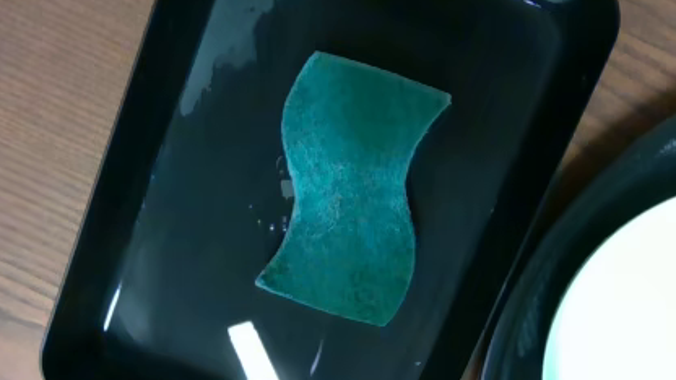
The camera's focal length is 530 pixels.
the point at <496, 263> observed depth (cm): 25.9
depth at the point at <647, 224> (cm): 25.8
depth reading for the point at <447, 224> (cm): 27.4
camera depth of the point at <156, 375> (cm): 28.7
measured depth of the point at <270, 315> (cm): 28.1
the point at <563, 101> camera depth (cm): 25.6
